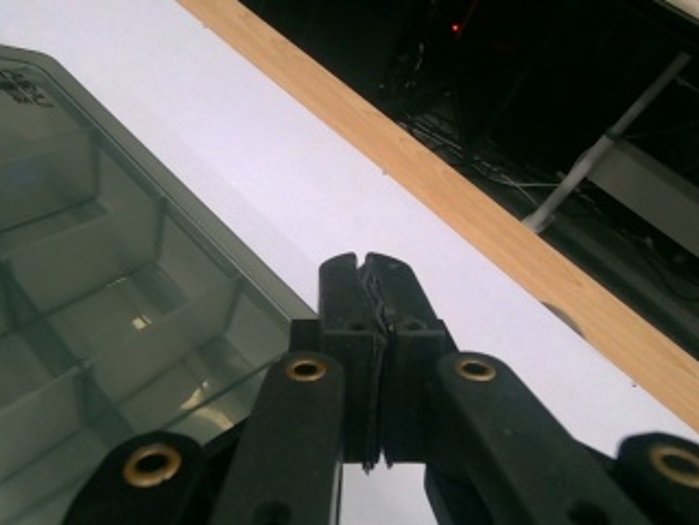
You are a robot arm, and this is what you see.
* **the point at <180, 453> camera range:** 6 cm
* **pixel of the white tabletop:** <219, 132>
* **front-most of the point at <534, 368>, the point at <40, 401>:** the point at <40, 401>
